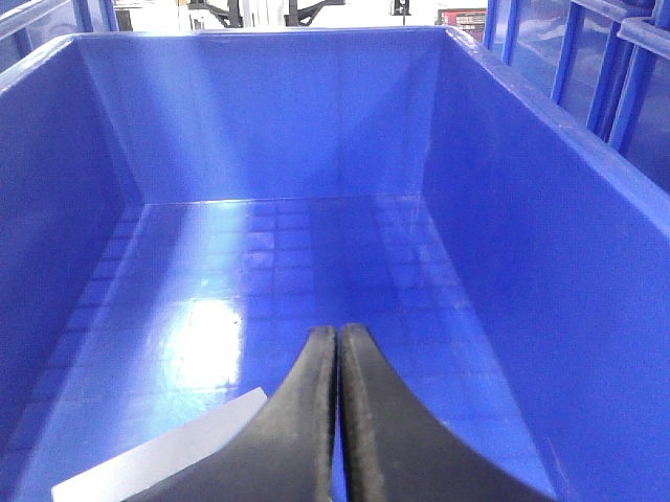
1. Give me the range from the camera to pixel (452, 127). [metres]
~0.438 metres
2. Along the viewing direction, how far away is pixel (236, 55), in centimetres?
~46.1 centimetres
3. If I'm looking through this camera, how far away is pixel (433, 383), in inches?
~13.3 inches
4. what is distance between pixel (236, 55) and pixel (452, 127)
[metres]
~0.199 metres
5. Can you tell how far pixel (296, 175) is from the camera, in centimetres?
~52.8 centimetres
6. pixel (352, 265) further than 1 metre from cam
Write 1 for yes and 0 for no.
0
